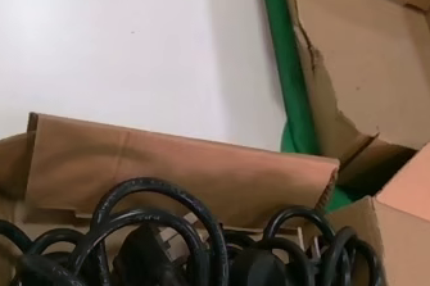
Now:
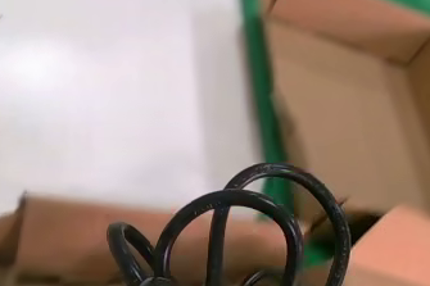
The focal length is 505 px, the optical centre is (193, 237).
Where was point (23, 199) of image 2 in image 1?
[33, 121]
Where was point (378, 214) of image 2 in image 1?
[412, 149]
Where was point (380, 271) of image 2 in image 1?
[413, 213]
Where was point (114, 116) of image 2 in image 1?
[125, 51]
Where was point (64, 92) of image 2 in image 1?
[71, 26]
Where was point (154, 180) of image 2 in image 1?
[170, 118]
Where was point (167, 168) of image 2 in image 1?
[183, 107]
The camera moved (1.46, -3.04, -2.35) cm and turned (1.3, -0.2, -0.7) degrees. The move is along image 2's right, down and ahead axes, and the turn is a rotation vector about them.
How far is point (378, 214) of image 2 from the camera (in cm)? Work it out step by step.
In image 1: (412, 149)
Lens distortion: small
With the camera's turn undone = (412, 149) rotated by (-1.3, 0.2, 0.7) degrees = (414, 163)
Parallax in y = 163 - 214 = -51 px
Pixels from centre = 163 - 237 = -74 px
Depth = (focal length * move down - pixels from centre * move ahead) / parallax = (505 * (-3.04) - (-74) * (-2.35)) / (-51) = (-1535.2 - 173.9) / (-51) = -1709.1 / (-51) = 33.5 cm
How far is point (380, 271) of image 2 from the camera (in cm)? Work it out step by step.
In image 1: (413, 213)
Lens distortion: small
With the camera's turn undone = (413, 213) rotated by (-1.3, 0.2, 0.7) degrees = (415, 227)
Parallax in y = 227 - 271 = -44 px
Pixels from centre = 227 - 237 = -10 px
Depth = (focal length * move down - pixels from centre * move ahead) / parallax = (505 * (-3.04) - (-10) * (-2.35)) / (-44) = (-1535.2 - 23.5) / (-44) = -1558.7 / (-44) = 35.4 cm
